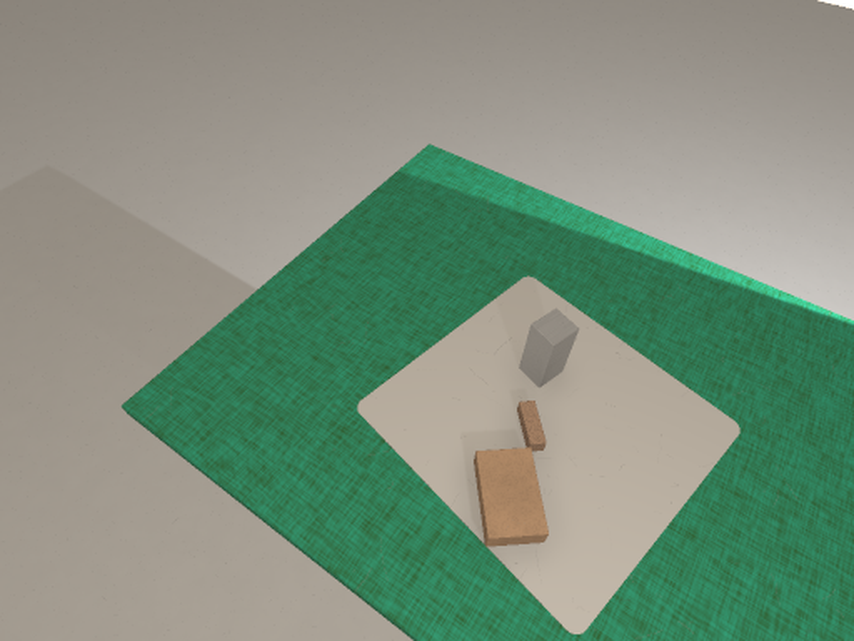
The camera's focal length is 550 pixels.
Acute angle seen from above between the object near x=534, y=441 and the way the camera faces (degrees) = 8 deg
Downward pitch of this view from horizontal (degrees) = 52 deg
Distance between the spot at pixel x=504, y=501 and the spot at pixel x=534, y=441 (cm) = 10.0 cm
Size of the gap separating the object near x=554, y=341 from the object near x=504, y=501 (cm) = 11.6 cm
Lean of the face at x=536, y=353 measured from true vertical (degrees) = 0 deg
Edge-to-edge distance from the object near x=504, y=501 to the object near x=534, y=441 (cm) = 0.9 cm
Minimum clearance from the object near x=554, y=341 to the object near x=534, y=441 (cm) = 3.7 cm
